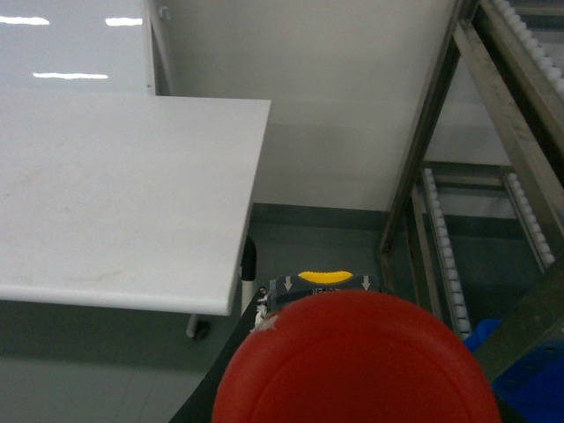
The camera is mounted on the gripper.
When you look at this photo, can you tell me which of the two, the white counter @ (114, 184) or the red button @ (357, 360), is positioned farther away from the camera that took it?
The white counter
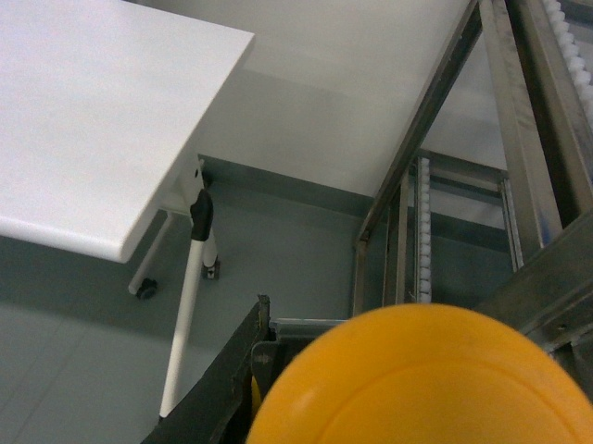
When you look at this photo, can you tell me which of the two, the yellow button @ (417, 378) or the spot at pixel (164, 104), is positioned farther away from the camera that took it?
The spot at pixel (164, 104)
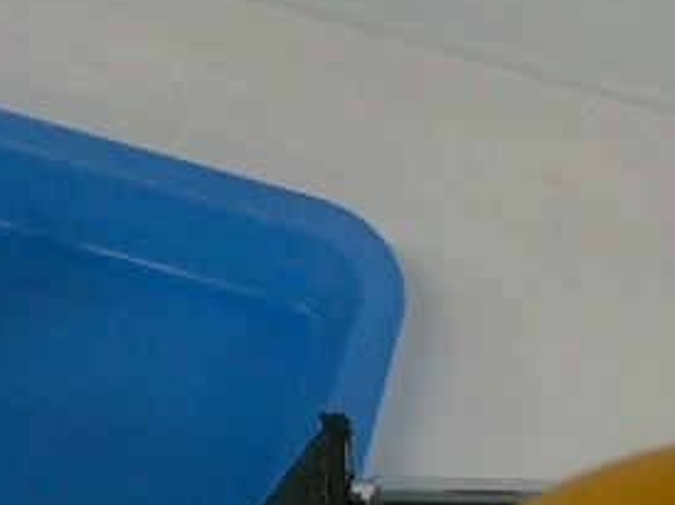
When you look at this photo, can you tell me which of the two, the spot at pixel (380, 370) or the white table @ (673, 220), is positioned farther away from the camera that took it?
The white table @ (673, 220)
